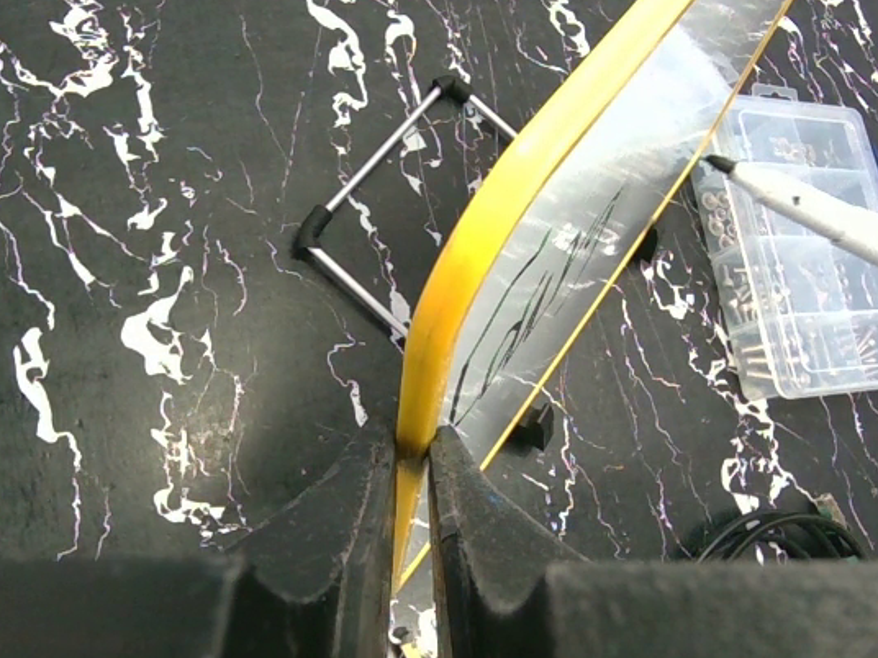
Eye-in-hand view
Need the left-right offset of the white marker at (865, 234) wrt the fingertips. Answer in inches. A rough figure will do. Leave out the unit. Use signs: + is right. +4
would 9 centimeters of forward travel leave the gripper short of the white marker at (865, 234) nope
